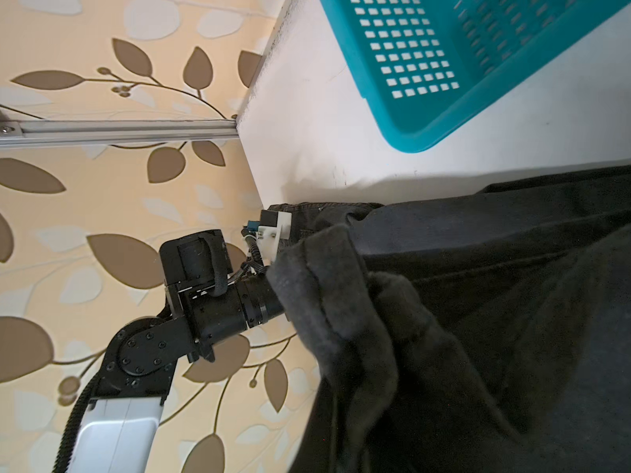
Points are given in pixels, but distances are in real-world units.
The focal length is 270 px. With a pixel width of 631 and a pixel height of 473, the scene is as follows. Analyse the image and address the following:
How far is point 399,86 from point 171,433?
708mm

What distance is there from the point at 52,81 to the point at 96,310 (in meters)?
0.381

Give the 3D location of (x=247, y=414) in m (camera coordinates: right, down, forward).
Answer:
(-0.153, 0.390, 0.651)

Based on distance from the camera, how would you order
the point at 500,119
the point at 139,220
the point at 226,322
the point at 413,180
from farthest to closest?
the point at 139,220, the point at 226,322, the point at 413,180, the point at 500,119

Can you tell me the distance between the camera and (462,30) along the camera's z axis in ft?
0.737

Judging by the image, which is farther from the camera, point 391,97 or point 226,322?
point 226,322

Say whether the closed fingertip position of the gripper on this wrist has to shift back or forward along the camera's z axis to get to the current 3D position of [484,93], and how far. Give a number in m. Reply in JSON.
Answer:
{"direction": "forward", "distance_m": 0.049}

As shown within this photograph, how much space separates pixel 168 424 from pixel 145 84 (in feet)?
2.066

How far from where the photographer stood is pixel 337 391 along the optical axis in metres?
0.077

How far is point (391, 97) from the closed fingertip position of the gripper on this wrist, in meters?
0.196

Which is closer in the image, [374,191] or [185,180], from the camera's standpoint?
[374,191]

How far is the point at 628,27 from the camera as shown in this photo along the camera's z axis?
0.143 metres

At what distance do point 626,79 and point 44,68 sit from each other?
710 mm

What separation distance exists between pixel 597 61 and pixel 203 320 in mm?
414

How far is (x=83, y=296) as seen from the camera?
55.6 centimetres

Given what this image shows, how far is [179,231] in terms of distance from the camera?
65.1cm

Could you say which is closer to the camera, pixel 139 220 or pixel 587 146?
pixel 587 146

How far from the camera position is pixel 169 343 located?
30.0 cm

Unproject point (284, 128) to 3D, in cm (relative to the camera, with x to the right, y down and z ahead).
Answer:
(-5.3, -18.4, 48.7)

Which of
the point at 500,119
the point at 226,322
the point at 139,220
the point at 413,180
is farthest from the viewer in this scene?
the point at 139,220

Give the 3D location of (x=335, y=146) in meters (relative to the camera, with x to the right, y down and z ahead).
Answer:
(0.032, -0.125, 0.386)

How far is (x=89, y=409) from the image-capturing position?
268 millimetres

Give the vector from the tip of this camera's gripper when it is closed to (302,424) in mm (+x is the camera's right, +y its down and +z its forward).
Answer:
(-39, 412, 616)

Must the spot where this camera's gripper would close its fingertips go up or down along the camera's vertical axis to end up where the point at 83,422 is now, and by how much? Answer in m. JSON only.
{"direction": "down", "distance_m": 0.106}

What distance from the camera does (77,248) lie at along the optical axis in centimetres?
56.6

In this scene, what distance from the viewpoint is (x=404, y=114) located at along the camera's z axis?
203mm

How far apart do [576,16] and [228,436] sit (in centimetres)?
79.3
